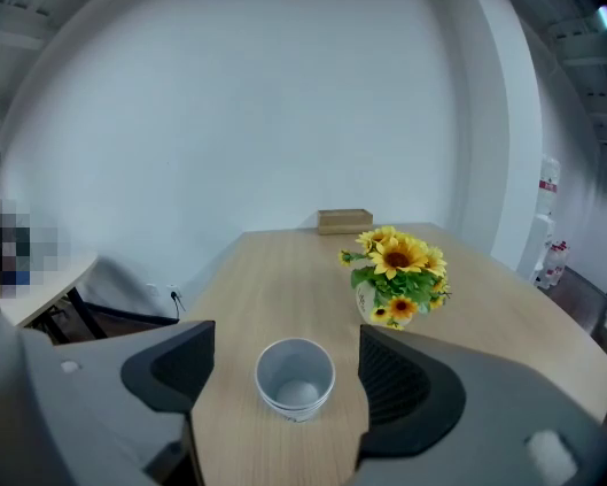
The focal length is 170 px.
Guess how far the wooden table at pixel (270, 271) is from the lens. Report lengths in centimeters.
49.9 centimeters
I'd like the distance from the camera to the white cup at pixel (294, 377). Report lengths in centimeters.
19.5 centimeters
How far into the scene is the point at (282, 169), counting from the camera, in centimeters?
73.6 centimeters
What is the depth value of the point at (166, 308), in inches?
41.0 inches
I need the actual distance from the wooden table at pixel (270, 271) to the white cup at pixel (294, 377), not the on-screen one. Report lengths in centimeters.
32.9 centimeters
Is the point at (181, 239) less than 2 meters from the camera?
yes
